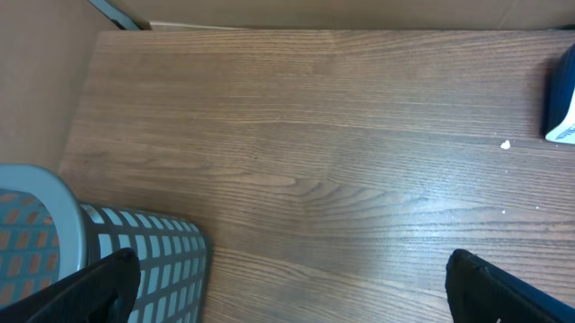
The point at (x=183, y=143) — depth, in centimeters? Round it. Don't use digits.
Fifty-one centimetres
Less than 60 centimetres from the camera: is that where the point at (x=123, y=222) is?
Yep
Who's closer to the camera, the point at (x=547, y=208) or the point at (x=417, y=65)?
The point at (x=547, y=208)
